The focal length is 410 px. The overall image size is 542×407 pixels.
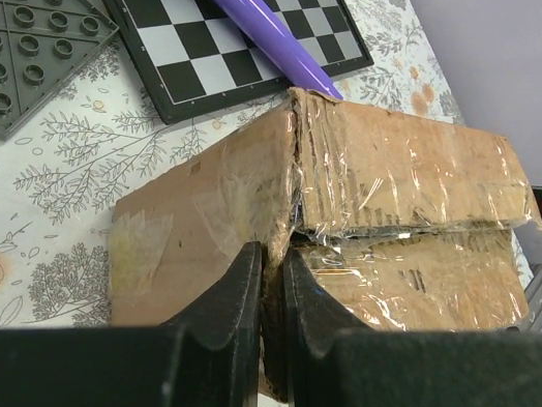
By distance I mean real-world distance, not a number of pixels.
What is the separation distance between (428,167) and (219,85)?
0.251 m

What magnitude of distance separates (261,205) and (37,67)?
24.0 cm

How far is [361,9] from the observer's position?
1.915 ft

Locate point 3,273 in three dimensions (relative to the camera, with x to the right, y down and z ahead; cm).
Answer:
(-17.7, 4.6, 26.7)

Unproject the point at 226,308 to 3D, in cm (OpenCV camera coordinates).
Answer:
(-1.0, 2.3, 8.8)

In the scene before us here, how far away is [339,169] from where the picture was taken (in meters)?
0.148

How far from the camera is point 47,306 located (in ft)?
0.908

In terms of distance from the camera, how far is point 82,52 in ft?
1.044

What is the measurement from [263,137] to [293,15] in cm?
36.7

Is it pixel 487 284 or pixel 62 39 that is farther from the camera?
pixel 62 39

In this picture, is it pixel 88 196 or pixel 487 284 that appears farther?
pixel 88 196

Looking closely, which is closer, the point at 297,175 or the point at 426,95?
the point at 297,175

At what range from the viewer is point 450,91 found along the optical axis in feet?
2.215

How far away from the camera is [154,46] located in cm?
35.1

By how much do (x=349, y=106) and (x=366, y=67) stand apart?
432mm

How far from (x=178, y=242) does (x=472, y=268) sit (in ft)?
0.483

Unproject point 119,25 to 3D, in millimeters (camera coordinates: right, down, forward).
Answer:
(-125, -147, 336)

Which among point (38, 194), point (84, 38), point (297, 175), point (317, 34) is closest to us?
point (297, 175)

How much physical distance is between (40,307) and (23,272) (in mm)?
26

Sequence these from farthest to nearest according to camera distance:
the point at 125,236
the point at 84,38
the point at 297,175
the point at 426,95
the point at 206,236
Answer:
the point at 426,95
the point at 84,38
the point at 125,236
the point at 206,236
the point at 297,175

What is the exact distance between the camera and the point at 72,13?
12.56 inches

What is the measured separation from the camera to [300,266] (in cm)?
12.0

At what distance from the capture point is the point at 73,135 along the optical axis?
31.5 cm
